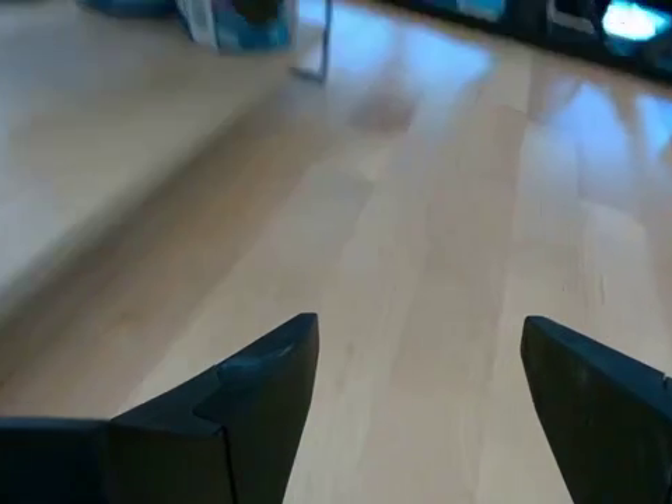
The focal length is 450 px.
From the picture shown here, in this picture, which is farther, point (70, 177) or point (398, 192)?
point (398, 192)

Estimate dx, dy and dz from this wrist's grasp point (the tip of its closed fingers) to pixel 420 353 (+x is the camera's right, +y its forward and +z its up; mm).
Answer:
(22, 106, -29)

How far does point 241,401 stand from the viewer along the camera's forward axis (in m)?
0.065

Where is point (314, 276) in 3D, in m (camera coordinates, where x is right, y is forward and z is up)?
(-0.011, 0.241, -0.013)

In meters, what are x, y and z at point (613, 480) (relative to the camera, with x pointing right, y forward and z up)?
(0.043, 0.066, -0.036)

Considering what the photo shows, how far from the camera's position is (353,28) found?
49.1 centimetres

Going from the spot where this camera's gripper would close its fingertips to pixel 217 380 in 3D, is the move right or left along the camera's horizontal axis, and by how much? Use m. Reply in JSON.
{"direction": "left", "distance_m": 0.037}

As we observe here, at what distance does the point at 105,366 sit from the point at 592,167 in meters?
0.362

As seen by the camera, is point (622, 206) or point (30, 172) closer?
point (30, 172)

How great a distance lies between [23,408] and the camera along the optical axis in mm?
179

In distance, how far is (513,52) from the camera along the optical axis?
19.85 inches

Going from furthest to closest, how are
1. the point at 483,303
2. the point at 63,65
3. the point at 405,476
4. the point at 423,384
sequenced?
the point at 63,65 → the point at 483,303 → the point at 423,384 → the point at 405,476

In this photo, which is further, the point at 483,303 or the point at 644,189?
the point at 644,189

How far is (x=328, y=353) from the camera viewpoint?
209 mm

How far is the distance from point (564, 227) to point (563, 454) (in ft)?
0.810

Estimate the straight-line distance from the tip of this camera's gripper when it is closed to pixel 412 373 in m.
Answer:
0.106

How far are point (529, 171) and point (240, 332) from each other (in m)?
0.250

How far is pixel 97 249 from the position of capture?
0.237m

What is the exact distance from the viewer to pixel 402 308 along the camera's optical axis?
0.232 m

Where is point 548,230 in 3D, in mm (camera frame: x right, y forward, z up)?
(140, 289, 14)

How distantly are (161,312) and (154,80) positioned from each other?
142 mm

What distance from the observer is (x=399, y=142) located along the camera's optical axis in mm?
342

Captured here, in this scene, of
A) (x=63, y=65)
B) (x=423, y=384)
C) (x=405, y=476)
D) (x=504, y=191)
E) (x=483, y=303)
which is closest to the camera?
(x=405, y=476)

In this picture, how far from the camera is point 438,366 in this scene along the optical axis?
21.0cm

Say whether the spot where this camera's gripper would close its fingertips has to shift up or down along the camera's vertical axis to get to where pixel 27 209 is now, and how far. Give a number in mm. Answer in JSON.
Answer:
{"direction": "up", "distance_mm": 37}

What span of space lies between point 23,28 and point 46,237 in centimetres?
19.7
